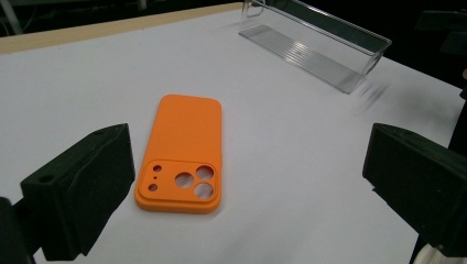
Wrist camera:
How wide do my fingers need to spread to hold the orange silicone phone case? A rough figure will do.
The span of the orange silicone phone case from edge to edge is 7 cm.
